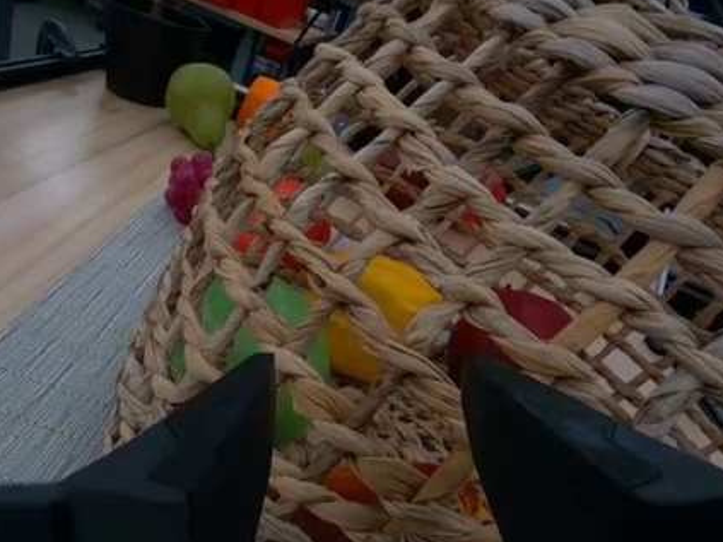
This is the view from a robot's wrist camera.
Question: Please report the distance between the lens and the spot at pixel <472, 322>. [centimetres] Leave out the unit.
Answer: 12.7

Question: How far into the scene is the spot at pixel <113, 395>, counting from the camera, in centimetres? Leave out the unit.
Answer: 26.9

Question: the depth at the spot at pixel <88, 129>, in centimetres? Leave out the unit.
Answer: 54.1

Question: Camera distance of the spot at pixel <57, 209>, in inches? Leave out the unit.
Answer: 15.5

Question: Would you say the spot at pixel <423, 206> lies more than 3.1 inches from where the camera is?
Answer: Yes

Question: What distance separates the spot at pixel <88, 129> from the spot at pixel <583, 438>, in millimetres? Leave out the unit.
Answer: 583

